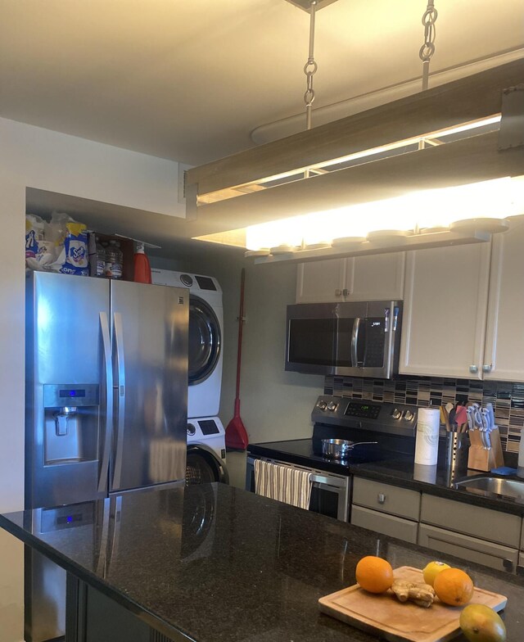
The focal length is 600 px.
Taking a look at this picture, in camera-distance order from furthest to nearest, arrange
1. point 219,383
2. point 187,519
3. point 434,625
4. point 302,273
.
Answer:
point 219,383, point 302,273, point 187,519, point 434,625

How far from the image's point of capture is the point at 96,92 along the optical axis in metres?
2.41

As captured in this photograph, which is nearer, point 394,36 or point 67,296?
point 394,36

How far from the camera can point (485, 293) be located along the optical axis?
279cm

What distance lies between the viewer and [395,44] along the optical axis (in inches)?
77.2

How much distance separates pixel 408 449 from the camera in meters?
3.29

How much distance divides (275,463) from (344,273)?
1.14 metres

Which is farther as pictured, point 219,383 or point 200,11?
point 219,383

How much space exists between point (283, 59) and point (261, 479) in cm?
213

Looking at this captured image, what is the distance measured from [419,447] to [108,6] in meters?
2.37

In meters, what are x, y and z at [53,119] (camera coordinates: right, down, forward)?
(-0.96, -0.92, 2.74)

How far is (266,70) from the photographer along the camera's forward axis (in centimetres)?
218

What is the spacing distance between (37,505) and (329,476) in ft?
4.64

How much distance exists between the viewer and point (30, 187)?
281 centimetres

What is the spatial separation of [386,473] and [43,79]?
2.20 meters

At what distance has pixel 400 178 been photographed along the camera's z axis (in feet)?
3.49

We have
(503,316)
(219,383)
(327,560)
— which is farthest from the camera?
(219,383)

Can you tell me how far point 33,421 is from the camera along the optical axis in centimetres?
283

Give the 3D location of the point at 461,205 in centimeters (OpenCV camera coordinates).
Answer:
(38, -22, 113)

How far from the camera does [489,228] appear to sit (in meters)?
1.17

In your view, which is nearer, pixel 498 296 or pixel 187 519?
pixel 187 519

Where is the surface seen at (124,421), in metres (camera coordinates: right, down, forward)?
(-0.73, 0.53, 3.15)

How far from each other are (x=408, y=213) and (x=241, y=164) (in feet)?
1.27
